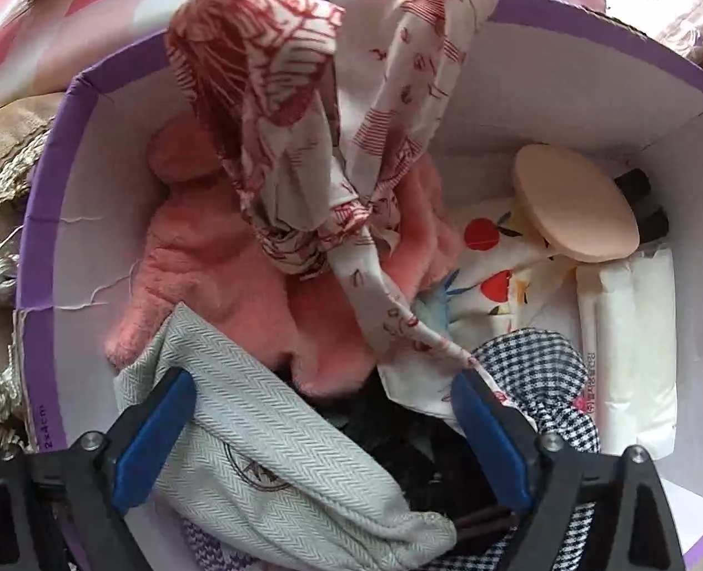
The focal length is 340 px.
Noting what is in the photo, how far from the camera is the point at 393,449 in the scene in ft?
0.40

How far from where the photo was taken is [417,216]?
0.383 feet

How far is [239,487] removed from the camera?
91mm

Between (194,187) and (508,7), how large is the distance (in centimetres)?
12.7

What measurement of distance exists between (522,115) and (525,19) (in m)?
0.07

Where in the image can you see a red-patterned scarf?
(320, 111)

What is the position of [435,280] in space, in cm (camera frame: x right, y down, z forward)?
(3.2, -0.2, 12.8)

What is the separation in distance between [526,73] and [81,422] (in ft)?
0.63

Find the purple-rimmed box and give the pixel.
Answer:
[43,283]

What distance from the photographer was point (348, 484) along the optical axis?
90 millimetres

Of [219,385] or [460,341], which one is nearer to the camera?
[219,385]

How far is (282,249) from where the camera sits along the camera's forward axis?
0.10m

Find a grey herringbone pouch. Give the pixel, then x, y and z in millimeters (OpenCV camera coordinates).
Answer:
(287, 479), at (-18, 58, 89)

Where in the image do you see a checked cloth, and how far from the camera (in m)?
(537,367), 0.122 m

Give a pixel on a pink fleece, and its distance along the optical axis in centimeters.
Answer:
(220, 272), 11.6 centimeters

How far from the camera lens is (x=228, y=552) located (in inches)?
4.15

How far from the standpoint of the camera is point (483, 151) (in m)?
0.17

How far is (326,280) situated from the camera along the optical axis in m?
0.12

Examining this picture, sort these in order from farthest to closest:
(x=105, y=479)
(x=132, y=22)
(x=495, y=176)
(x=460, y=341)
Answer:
(x=495, y=176) > (x=460, y=341) > (x=132, y=22) > (x=105, y=479)

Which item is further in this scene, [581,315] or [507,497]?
[581,315]

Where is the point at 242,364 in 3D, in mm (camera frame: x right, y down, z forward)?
(-34, 25, 103)

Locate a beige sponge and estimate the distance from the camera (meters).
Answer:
(576, 205), 0.150 meters

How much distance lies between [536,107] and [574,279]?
0.323 ft
